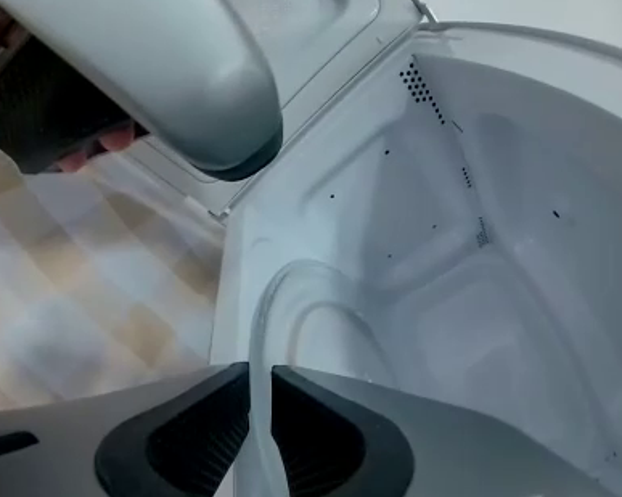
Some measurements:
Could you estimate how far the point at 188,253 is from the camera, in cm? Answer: 17.9 cm
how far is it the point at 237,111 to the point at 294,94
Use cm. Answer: 14.7 cm
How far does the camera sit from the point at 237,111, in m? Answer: 0.037 m
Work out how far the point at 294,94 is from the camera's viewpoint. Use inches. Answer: 6.1 in
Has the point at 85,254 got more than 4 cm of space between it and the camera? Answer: Yes
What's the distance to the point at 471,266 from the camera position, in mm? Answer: 309 mm
